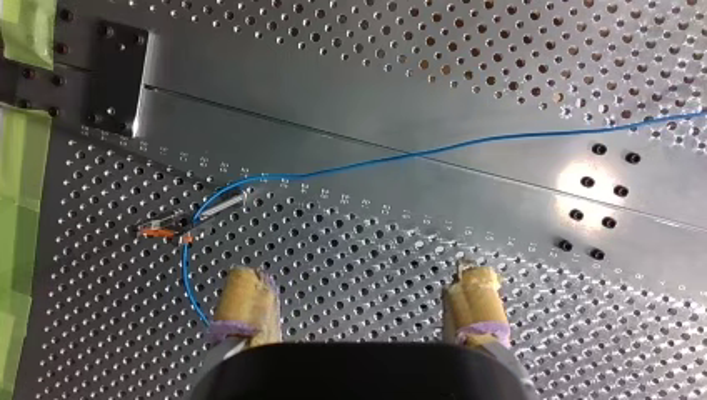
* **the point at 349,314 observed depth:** 0.494 metres
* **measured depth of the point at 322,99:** 0.458 metres
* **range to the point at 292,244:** 0.486 metres
